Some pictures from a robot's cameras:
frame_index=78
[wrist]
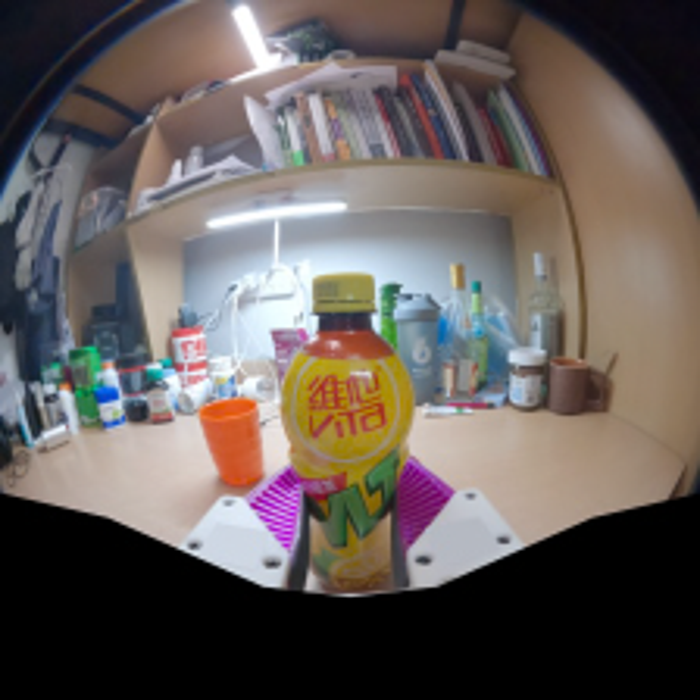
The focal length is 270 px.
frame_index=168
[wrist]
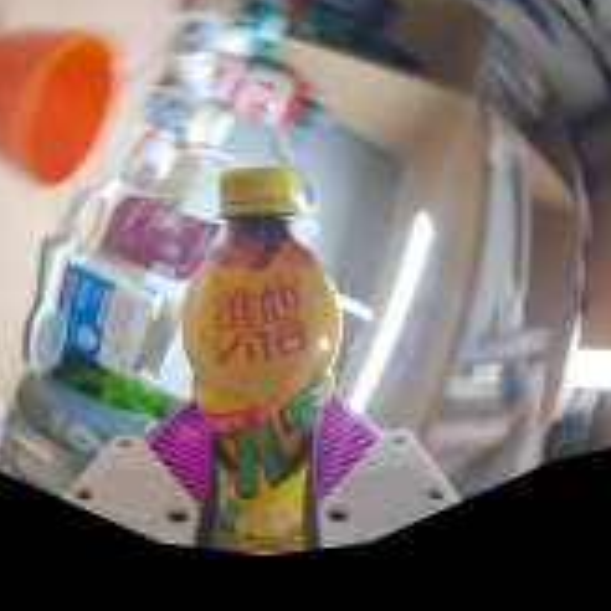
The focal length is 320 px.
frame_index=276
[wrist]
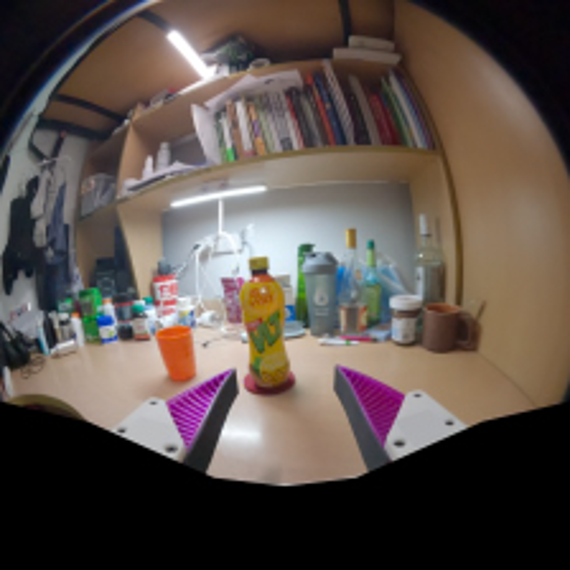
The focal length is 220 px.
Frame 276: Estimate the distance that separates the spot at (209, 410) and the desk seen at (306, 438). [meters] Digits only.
0.190
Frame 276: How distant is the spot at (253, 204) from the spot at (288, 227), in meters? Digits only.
0.170
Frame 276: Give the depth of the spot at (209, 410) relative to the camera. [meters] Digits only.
0.091
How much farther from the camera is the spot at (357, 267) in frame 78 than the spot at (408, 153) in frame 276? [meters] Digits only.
0.339
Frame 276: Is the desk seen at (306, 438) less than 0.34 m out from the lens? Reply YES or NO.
YES.
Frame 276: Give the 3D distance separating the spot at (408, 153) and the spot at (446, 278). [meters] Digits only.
0.331
